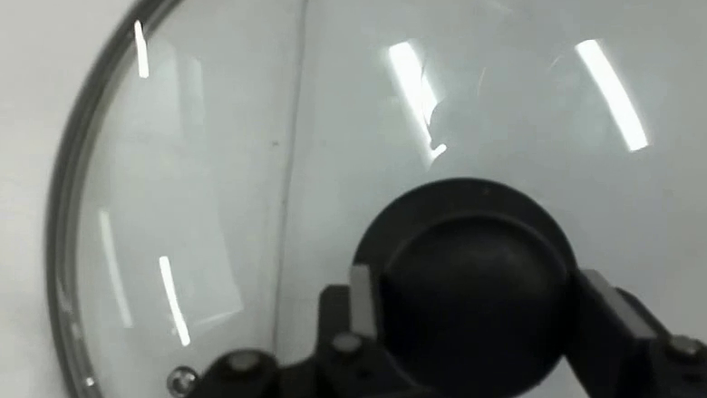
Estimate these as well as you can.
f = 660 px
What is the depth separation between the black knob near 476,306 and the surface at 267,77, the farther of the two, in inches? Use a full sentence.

The offset in depth of the surface at 267,77 relative to the black knob near 476,306 is 2.0in.

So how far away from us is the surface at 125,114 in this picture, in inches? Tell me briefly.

The depth of the surface at 125,114 is 8.2in.

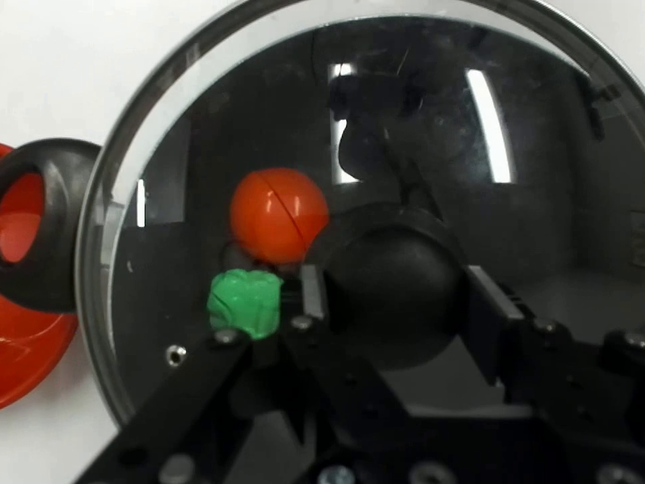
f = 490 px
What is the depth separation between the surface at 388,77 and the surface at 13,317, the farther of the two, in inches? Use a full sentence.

The offset in depth of the surface at 13,317 relative to the surface at 388,77 is 4.7in.

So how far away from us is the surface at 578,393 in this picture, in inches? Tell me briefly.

The depth of the surface at 578,393 is 3.8in.

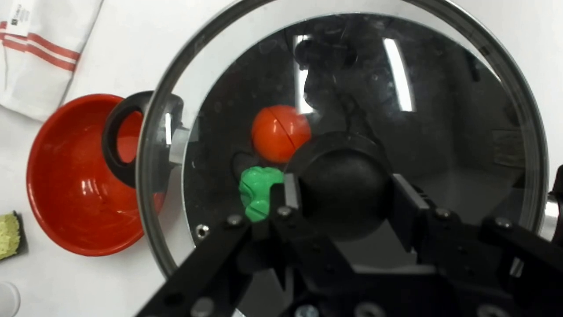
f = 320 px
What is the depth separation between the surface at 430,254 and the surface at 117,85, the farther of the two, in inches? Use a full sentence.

The offset in depth of the surface at 117,85 relative to the surface at 430,254 is 10.9in.

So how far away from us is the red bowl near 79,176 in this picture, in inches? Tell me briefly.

The depth of the red bowl near 79,176 is 14.6in.

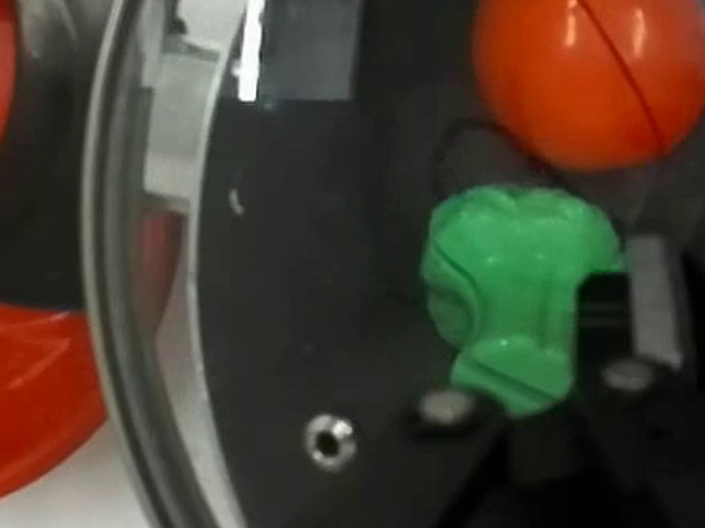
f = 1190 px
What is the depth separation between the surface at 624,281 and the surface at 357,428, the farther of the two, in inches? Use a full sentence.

The offset in depth of the surface at 357,428 relative to the surface at 624,281 is 3.0in.

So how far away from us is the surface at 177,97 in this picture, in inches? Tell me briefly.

The depth of the surface at 177,97 is 9.0in.

